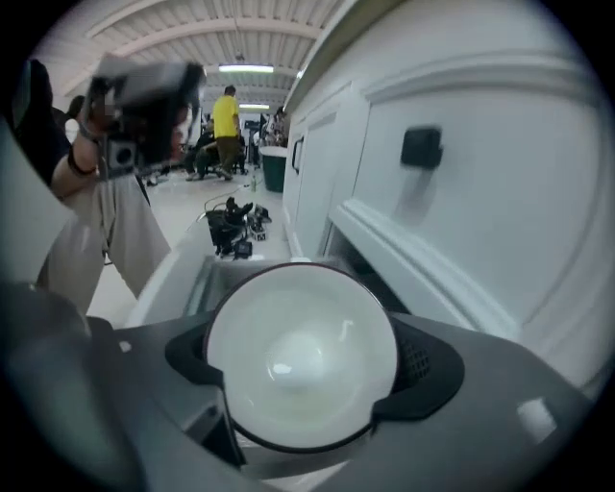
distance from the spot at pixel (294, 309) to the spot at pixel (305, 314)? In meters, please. 0.009 m
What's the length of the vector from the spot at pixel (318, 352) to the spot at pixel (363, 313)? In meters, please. 0.046 m
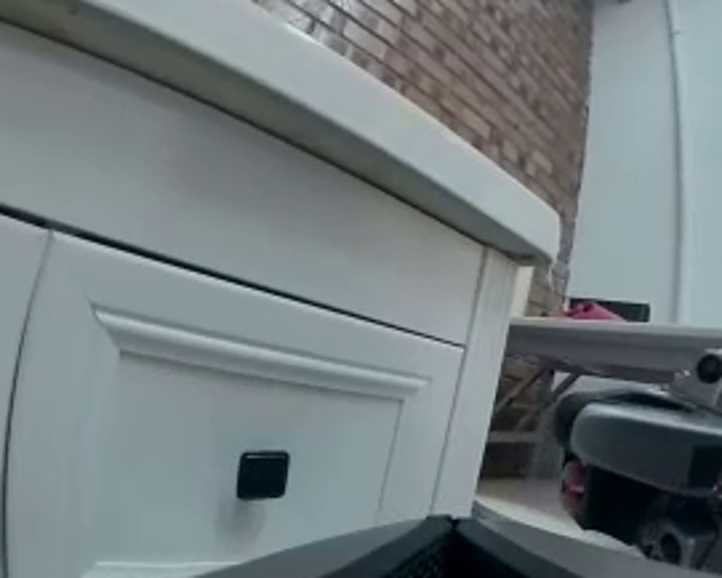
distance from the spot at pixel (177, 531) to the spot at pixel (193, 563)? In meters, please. 0.025 m
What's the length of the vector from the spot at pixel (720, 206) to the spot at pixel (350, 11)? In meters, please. 1.268 m
